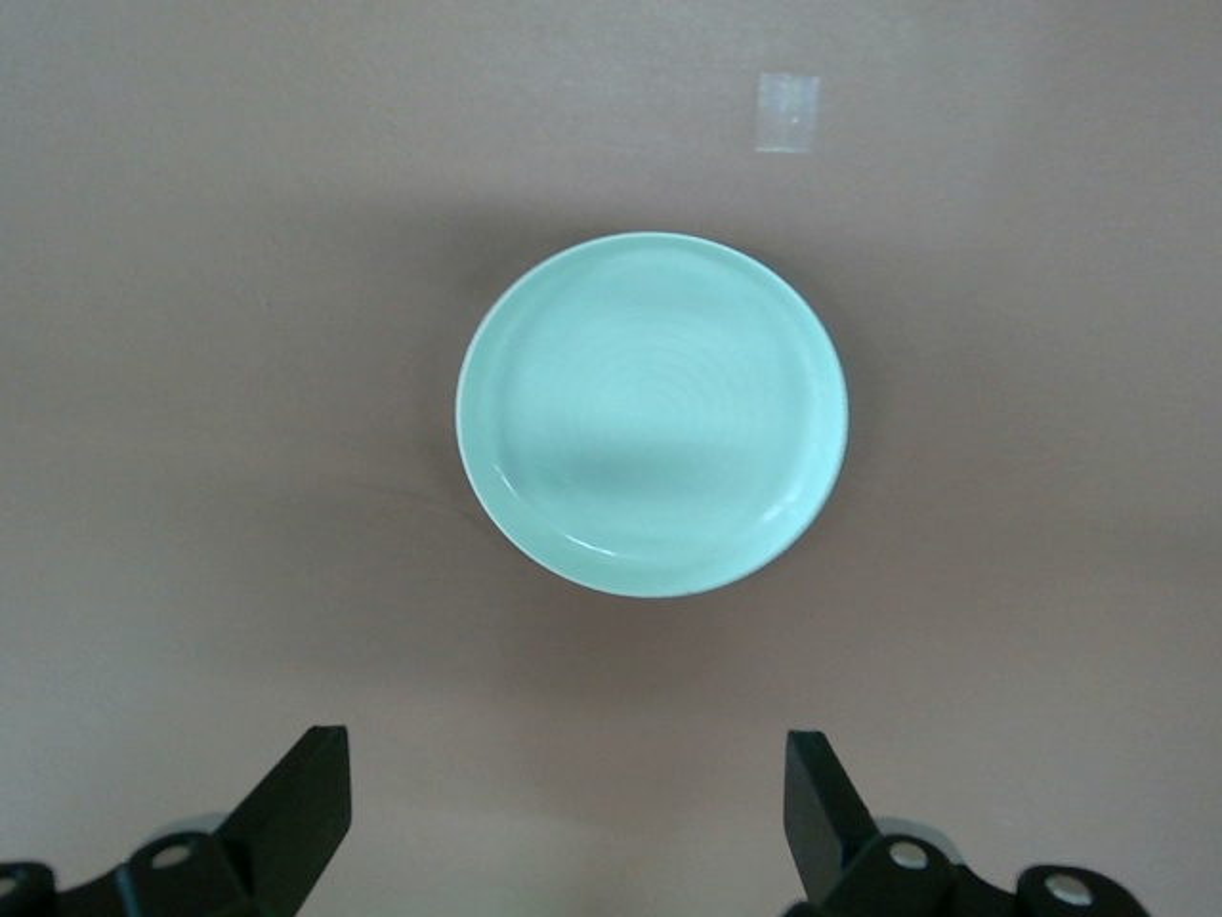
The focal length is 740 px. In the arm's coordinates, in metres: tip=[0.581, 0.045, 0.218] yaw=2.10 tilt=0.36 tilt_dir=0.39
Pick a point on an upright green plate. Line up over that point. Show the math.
Upright green plate: at (652, 413)
Spot straight below the gripper: (616, 400)
Gap right in the image ≈ 0.017 m
Gap up in the image ≈ -0.006 m
Image right, in the arm's axes = (cos(yaw), sin(yaw)) = (cos(2.10), sin(2.10)) = (-0.505, 0.863)
Image up, in the arm's axes = (-sin(yaw), cos(yaw)) = (-0.863, -0.505)
Move = gap right · image right + gap up · image up = 0.017 · (-0.505, 0.863) + (-0.006) · (-0.863, -0.505) = (-0.003, 0.018) m
Target = tip + move = (0.581, 0.045) + (-0.003, 0.018) = (0.578, 0.063) m
Distance to move = √((-0.003)² + 0.018²) = 0.018 m
Already lined up (within 0.02 m)? 0.018 < 0.02, so yes
